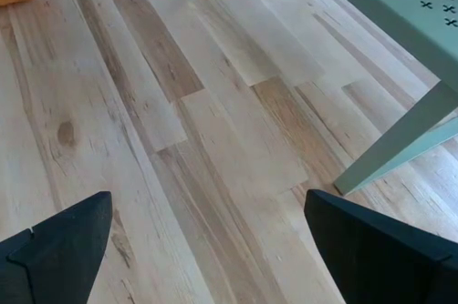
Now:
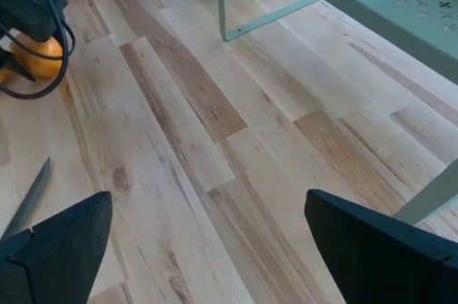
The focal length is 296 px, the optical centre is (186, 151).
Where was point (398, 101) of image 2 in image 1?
[351, 74]
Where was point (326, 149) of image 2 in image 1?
[279, 116]
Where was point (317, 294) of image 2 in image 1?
[257, 252]
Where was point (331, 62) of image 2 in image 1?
[293, 30]
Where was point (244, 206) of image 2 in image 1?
[194, 167]
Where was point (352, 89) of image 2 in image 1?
[310, 59]
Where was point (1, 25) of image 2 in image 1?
moved
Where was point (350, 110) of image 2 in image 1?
[306, 80]
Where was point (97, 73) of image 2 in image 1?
[47, 18]
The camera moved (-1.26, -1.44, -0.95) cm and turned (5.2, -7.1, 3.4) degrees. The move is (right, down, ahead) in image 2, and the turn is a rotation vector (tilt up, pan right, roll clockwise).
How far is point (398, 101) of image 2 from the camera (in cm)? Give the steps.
Match in image 1: (351, 74)
Lens distortion: small
With the camera's turn undone = (351, 74) rotated by (-5.2, 7.1, -3.4) degrees = (394, 86)
Shift in y = 86 - 101 = -15 px
Pixels from centre = 86 - 151 = -65 px
Depth = (focal length × move down - pixels from centre × move ahead) / shift = (296 × (-1.44) - (-65) × (-0.95)) / (-15) = (-426.24 - 61.75) / (-15) = -487.99 / (-15) = 32.5 cm
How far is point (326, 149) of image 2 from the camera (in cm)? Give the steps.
Match in image 1: (279, 116)
Lens distortion: small
With the camera's turn undone = (279, 116) rotated by (-5.2, 7.1, -3.4) degrees = (319, 135)
Shift in y = 135 - 149 = -14 px
Pixels from centre = 135 - 151 = -16 px
Depth = (focal length × move down - pixels from centre × move ahead) / shift = (296 × (-1.44) - (-16) × (-0.95)) / (-14) = (-426.24 - 15.2) / (-14) = -441.44 / (-14) = 31.5 cm
